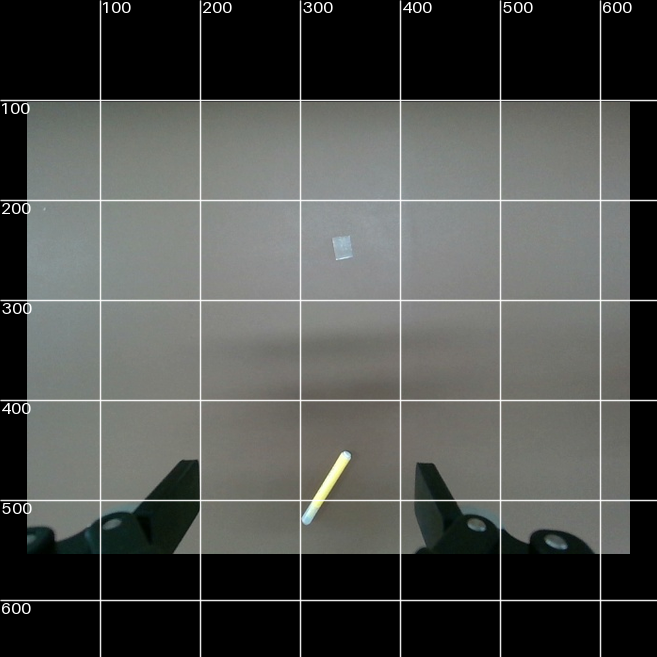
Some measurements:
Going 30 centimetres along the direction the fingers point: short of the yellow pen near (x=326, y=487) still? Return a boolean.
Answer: true
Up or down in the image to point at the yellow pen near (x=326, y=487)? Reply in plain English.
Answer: I'd say down.
